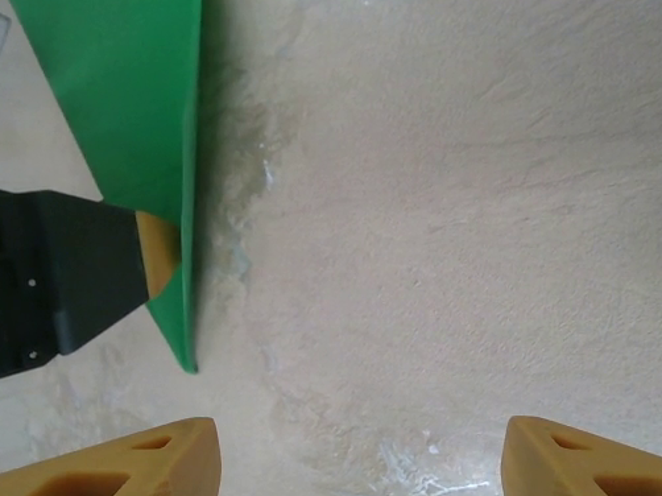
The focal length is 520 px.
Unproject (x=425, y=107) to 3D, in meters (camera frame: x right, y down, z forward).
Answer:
(0.030, -0.044, 0.161)

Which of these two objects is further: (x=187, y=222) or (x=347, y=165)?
(x=187, y=222)

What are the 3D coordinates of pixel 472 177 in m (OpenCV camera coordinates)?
(0.042, -0.021, 0.152)

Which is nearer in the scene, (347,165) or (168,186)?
(347,165)

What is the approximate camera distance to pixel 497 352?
0.151m

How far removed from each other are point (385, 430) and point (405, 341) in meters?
0.035

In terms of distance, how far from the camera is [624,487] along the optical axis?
6.9 cm

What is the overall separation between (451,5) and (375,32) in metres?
0.029

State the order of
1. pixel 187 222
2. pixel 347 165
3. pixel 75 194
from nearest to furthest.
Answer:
pixel 347 165, pixel 187 222, pixel 75 194

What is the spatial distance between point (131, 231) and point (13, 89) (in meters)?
0.273

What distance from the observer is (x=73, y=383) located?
0.374 metres

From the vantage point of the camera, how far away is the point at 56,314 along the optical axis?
189 mm

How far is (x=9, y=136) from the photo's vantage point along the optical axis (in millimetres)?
412

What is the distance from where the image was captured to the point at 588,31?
0.127 m

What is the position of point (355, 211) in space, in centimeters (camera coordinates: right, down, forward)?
(0.9, -1.3, 18.4)

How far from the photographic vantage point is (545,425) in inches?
3.31

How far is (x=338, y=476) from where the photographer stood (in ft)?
0.663

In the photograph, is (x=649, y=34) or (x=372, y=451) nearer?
(x=649, y=34)

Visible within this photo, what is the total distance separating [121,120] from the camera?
0.268 meters

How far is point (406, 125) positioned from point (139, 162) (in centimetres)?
15.6

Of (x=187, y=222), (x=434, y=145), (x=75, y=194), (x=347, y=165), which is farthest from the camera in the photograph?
(x=75, y=194)

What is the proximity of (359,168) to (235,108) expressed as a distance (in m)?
0.073

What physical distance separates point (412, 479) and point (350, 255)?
0.081m
